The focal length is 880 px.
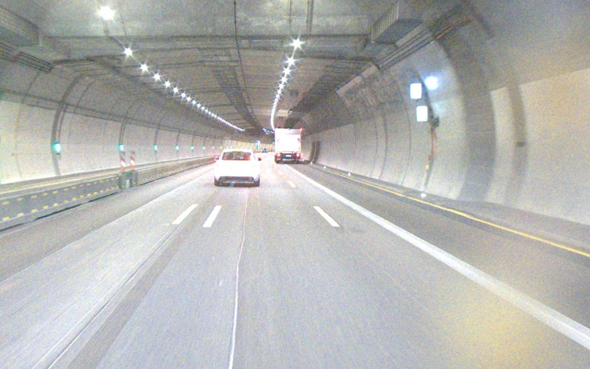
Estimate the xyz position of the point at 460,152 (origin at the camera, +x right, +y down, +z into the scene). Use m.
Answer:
(5.06, -0.93, 26.82)

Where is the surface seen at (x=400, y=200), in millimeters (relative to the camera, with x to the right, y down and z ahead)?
(3214, 455, 26950)

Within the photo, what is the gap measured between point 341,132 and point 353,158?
9172 mm

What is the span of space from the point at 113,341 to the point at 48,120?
34.2m

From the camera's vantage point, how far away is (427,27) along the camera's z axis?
2562 centimetres

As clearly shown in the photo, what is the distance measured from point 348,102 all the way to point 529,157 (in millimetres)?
31518

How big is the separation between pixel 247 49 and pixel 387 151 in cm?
992

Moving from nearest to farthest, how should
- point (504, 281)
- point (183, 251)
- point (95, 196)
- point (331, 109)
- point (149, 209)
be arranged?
point (504, 281), point (183, 251), point (149, 209), point (95, 196), point (331, 109)

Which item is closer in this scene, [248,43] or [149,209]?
[149,209]

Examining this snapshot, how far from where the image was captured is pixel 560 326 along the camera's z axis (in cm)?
786

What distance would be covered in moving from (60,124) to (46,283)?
1318 inches

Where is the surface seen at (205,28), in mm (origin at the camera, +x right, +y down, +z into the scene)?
(-3150, -5207, 30509)

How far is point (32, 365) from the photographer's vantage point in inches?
246

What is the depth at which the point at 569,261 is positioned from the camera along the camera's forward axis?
12.5 m

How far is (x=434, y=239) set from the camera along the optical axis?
605 inches

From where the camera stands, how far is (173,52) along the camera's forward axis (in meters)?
35.3

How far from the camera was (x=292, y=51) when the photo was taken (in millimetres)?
35141

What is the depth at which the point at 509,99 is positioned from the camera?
23310mm

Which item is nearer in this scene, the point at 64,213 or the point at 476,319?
the point at 476,319

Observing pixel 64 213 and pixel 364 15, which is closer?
pixel 64 213

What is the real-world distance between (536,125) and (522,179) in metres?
1.49

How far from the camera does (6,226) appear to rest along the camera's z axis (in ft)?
51.5

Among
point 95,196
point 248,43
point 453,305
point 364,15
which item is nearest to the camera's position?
point 453,305
